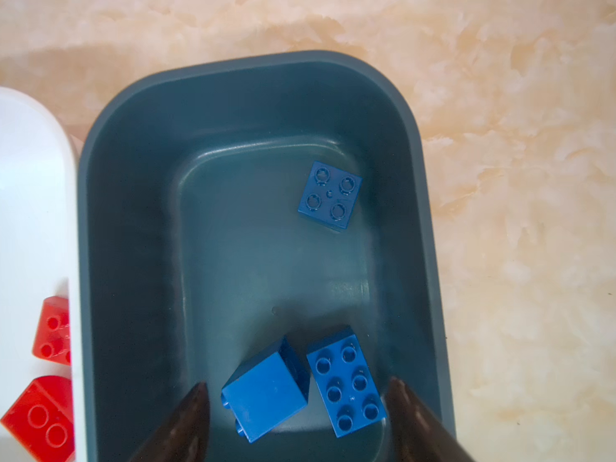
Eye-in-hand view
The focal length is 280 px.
Input: In the frame, is the dark blue-grey bin at [426, 217] left or right of the gripper jaws?
Output: right
Input: Quick one: down or up in the image to get the gripper lined up with the dark blue-grey bin at [426, 217]?
Output: up
